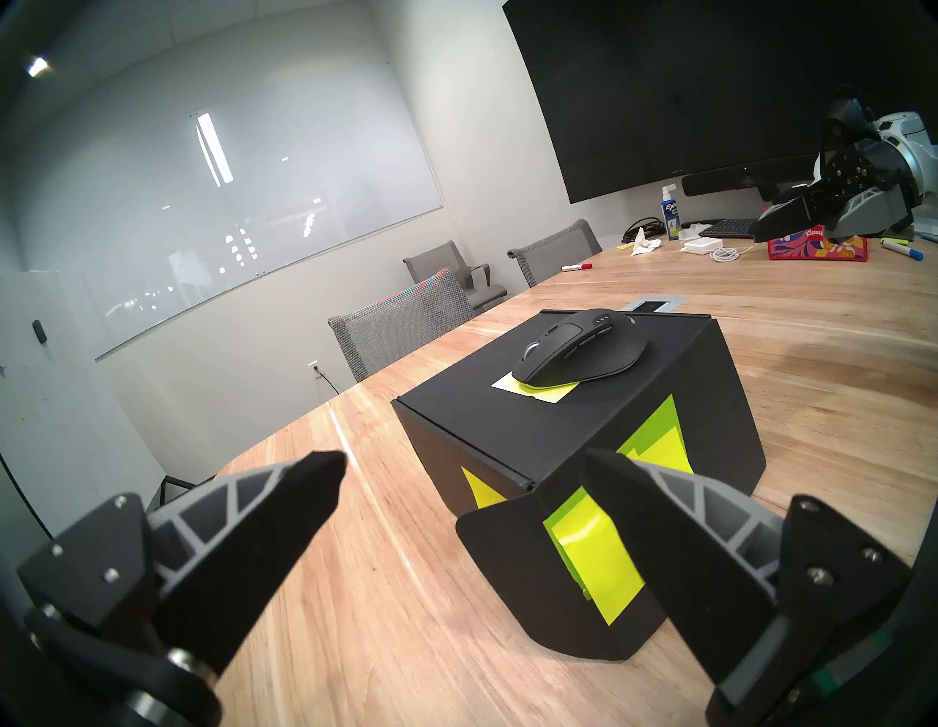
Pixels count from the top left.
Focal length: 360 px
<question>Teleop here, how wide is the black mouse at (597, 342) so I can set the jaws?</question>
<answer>Approximately 5.3 cm.</answer>
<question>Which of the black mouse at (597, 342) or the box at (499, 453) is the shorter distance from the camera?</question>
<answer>The box.</answer>
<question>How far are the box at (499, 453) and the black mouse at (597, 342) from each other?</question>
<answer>Approximately 11.9 cm.</answer>
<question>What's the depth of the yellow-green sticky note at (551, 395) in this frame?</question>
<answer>Approximately 26.0 cm.</answer>
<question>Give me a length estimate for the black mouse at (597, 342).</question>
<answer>Approximately 9.3 cm.</answer>
